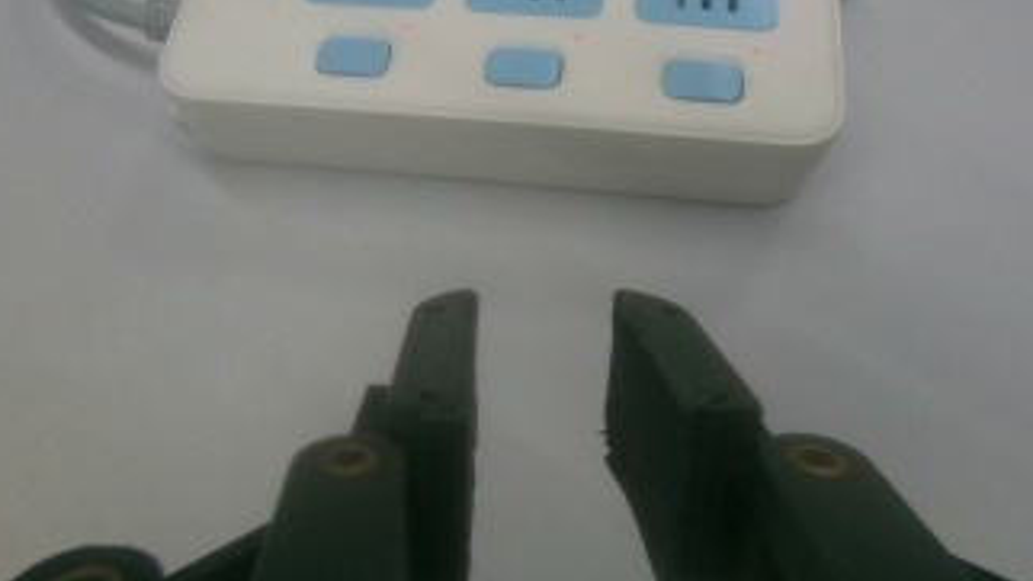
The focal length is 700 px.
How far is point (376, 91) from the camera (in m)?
0.17
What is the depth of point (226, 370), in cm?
17.6
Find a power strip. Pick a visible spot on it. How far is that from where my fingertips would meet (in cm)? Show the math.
Where the fingertips would meet: at (538, 342), depth ≈ 11.2 cm
Power strip: at (563, 52), depth ≈ 16.9 cm
Forward = object depth - fingertip depth = 16.9 - 11.2 = 5.7 cm
Right of the fingertips ≈ 1.0 cm
Down from the fingertips ≈ -6.7 cm
Straight-line distance = sqrt(forward^2 + right^2 + down^2) = sqrt(5.7^2 + 1.0^2 + (-6.7)^2) = 8.9 cm
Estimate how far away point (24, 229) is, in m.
0.20
